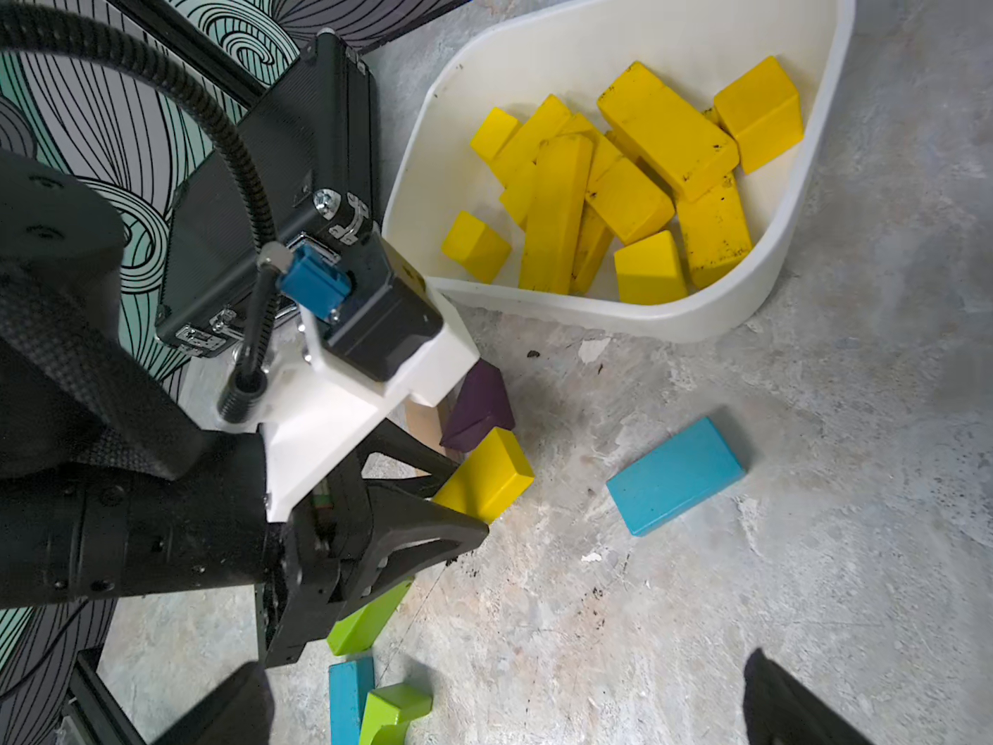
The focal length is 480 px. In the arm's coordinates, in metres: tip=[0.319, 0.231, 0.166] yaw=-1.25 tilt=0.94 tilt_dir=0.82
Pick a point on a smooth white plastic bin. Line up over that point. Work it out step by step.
Smooth white plastic bin: at (684, 321)
Spot straight below the gripper: (684, 633)
Error right in the image ≈ 0.027 m
Error up in the image ≈ 0.119 m
Image right, in the arm's axes = (cos(yaw), sin(yaw)) = (cos(-1.25), sin(-1.25)) = (0.315, -0.949)
Image up, in the arm's axes = (-sin(yaw), cos(yaw)) = (0.949, 0.315)
Move = error right × image right + error up × image up = 0.027 × (0.315, -0.949) + 0.119 × (0.949, 0.315) = (0.121, 0.012) m
Goal = tip + move = (0.319, 0.231) + (0.121, 0.012) = (0.440, 0.243) m
Length of the move = √(0.121² + 0.012²) = 0.122 m
Lined up to begin with (within 0.02 m)? 0.122 ≥ 0.02, so no
